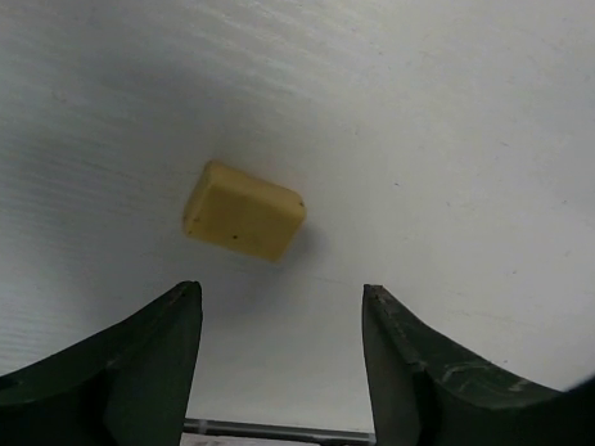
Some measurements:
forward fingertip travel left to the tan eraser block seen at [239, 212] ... 19 mm
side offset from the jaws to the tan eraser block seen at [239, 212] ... Left: 12 mm
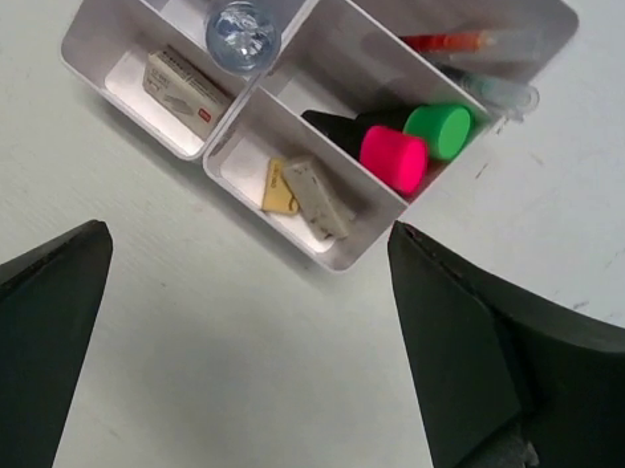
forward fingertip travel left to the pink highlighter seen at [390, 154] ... 78 mm
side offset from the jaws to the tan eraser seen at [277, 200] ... Right: 10 mm
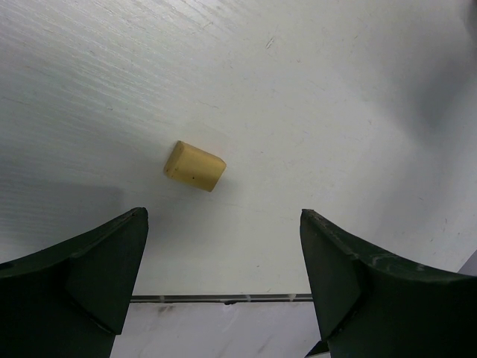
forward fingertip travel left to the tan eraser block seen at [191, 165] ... 37 mm
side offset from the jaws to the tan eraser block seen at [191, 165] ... Left: 20 mm
